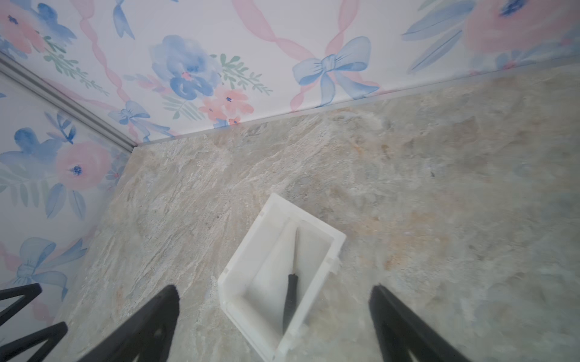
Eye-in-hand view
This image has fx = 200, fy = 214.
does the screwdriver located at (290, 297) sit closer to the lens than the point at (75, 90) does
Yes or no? yes
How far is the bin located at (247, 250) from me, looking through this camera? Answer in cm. Maybe 29.9cm.
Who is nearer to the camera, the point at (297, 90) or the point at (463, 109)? The point at (463, 109) sits closer.
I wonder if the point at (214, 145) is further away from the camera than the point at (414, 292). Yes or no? yes
